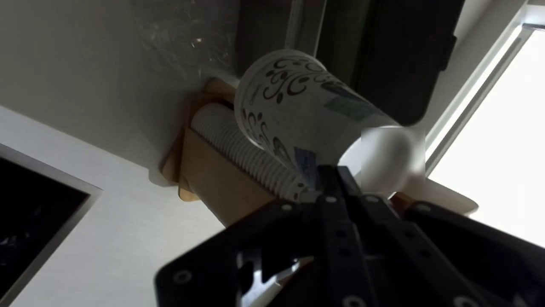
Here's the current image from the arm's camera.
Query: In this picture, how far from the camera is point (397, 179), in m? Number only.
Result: 0.199
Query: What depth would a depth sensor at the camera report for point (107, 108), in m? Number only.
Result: 0.498
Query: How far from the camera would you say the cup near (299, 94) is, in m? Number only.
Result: 0.192
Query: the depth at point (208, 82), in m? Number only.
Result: 0.580
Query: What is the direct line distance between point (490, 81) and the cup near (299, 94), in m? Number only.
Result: 1.278
